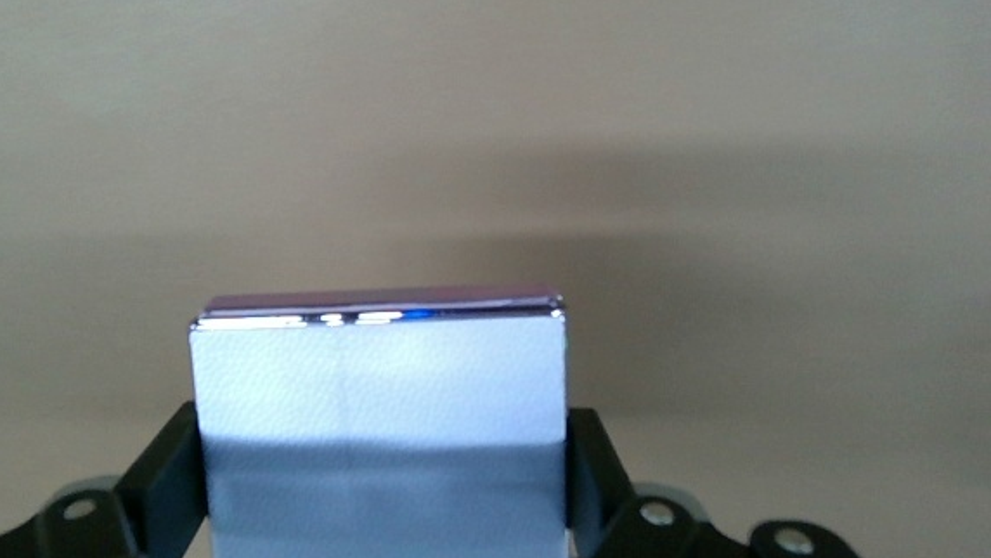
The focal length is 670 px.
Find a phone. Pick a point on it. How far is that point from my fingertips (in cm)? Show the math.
Where the fingertips would meet: pixel (396, 430), depth ≈ 16.4 cm
Phone: pixel (380, 425), depth ≈ 13.3 cm
Ahead = object depth - fingertip depth = 13.3 - 16.4 = -3.1 cm
Right of the fingertips ≈ -0.1 cm
Down from the fingertips ≈ -1.2 cm
Straight-line distance = √(ahead² + right² + down²) = √((-3.1)² + (-0.1)² + (-1.2)²) = 3.3 cm
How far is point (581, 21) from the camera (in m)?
0.30
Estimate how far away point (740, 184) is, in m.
0.31
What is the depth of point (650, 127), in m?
0.31
